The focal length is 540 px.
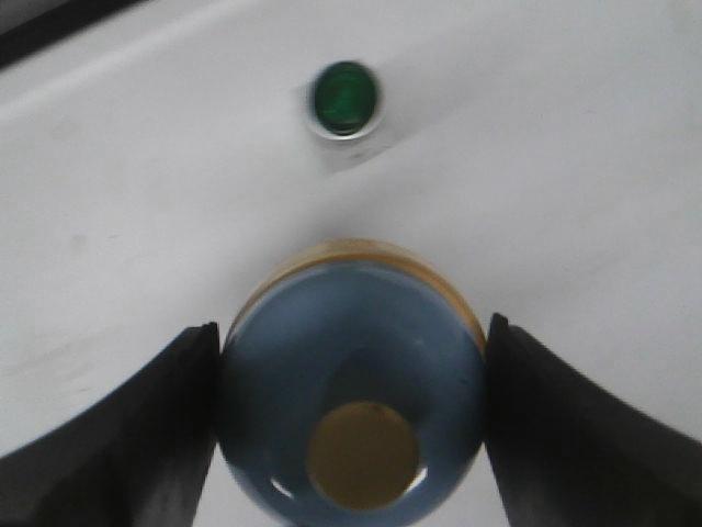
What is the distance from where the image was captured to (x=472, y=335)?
11.0 centimetres

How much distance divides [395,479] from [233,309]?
0.176 meters

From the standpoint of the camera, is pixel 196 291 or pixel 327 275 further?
pixel 196 291

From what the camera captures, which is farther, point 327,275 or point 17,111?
point 17,111

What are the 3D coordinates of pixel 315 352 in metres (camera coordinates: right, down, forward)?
(-0.007, 0.021, 0.098)

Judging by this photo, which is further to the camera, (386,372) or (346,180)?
(346,180)

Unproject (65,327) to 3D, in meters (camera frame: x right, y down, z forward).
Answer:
(-0.133, 0.041, 0.251)

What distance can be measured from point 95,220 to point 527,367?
22.0 cm

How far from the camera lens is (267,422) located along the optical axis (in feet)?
0.323

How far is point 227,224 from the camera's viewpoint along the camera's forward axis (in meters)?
0.256

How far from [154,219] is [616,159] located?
22.6 centimetres

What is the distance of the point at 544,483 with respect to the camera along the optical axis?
0.089 m

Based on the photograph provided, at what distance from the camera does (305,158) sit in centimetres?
25.8

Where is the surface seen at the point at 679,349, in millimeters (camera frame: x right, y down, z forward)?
(163, 55, 269)

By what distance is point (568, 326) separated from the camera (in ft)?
0.872

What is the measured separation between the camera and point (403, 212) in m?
0.261

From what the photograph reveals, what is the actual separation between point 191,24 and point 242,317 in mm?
193

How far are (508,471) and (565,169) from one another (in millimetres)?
194

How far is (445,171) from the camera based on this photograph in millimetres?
262

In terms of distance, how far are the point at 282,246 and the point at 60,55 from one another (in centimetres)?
13.4

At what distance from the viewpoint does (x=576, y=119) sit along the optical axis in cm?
26.5
